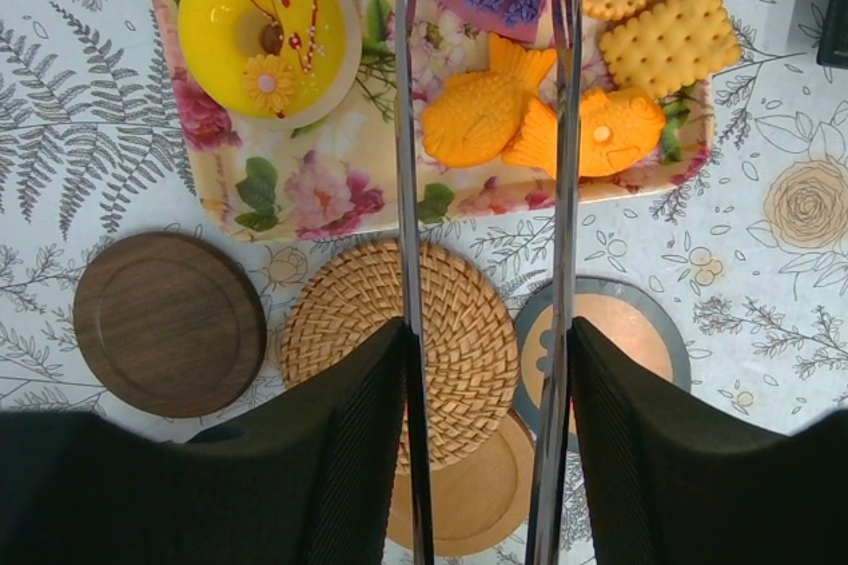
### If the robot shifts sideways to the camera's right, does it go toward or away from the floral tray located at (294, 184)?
away from

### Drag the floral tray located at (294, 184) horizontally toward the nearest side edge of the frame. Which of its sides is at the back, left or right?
right

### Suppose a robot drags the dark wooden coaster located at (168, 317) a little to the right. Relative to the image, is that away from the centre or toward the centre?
toward the centre

